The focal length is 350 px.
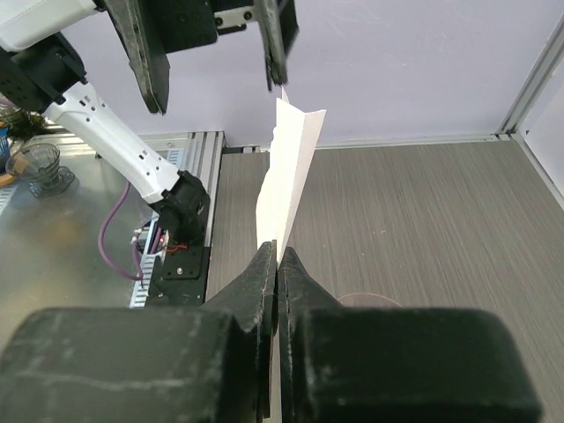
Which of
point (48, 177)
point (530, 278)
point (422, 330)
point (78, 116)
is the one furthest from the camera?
point (48, 177)

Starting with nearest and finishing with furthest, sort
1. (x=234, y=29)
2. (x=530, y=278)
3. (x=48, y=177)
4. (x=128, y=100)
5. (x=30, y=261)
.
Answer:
(x=234, y=29) < (x=530, y=278) < (x=30, y=261) < (x=48, y=177) < (x=128, y=100)

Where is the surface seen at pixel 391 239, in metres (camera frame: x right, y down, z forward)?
(0.207, 0.054, 0.658)

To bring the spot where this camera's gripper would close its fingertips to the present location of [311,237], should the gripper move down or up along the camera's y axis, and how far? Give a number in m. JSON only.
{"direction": "down", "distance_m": 0.033}

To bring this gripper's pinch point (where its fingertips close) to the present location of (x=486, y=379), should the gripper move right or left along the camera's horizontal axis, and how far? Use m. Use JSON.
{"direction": "right", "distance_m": 0.021}

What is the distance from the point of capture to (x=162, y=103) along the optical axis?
7.07 inches

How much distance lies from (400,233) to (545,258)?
0.257 meters

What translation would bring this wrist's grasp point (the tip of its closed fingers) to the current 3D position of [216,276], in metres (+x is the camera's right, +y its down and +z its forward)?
(-0.119, 0.100, 0.477)

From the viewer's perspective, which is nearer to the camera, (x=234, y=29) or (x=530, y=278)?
(x=234, y=29)

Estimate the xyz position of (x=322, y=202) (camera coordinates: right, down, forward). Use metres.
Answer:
(0.081, -0.019, 0.722)

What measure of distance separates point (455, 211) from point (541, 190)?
0.202m

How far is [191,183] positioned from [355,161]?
0.389 meters

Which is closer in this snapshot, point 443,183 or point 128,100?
point 443,183

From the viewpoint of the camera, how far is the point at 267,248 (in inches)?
5.39

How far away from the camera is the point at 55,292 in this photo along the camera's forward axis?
24.33 inches

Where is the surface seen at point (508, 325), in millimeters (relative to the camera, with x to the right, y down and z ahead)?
(360, 184, 547)

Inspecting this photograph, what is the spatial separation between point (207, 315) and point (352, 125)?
878 millimetres

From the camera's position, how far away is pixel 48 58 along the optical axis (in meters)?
0.411

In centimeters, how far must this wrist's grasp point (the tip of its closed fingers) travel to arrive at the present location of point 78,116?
42.1

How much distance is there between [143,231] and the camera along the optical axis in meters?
0.696

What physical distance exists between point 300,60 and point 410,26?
22.5 centimetres

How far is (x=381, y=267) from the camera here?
62.2cm

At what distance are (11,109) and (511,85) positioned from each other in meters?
1.200

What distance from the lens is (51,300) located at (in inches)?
23.95

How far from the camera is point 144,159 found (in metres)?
0.520

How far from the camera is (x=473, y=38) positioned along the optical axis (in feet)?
2.274
